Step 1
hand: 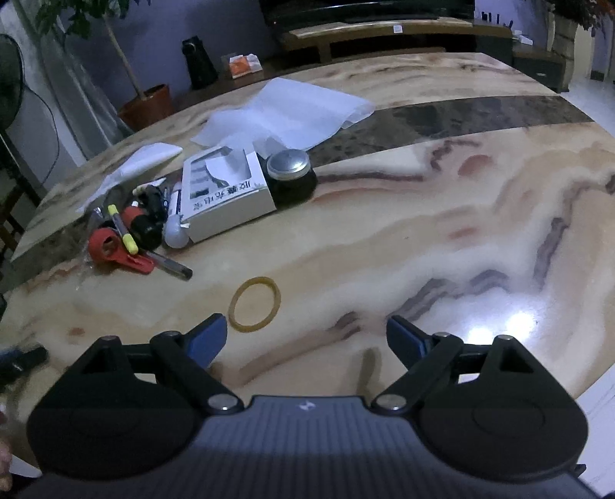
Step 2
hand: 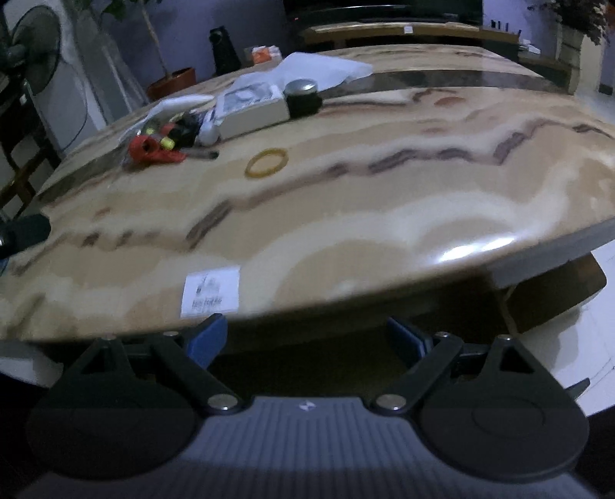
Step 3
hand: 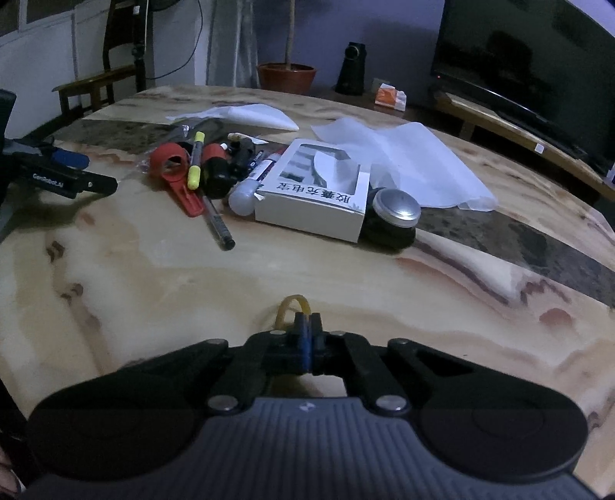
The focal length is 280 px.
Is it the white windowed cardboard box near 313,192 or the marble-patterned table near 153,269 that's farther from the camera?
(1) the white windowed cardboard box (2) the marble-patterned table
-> (1) the white windowed cardboard box
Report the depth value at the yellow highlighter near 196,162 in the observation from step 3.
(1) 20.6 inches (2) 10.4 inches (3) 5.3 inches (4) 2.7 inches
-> (2) 10.4 inches
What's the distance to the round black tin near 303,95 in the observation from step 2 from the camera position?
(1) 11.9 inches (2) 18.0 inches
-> (1) 11.9 inches
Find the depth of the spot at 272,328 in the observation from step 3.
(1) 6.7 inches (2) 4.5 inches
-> (1) 6.7 inches
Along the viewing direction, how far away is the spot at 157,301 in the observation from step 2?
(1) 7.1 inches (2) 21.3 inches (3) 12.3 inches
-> (1) 7.1 inches
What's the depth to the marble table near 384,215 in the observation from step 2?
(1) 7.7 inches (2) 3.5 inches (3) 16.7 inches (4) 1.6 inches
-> (1) 7.7 inches
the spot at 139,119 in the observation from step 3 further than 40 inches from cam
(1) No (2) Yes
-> (1) No
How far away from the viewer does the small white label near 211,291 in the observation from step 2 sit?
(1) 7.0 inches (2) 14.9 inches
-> (1) 7.0 inches
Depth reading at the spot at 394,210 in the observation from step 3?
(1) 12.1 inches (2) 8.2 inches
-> (2) 8.2 inches
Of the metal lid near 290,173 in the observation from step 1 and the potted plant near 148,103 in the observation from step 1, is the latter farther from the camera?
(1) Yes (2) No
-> (1) Yes
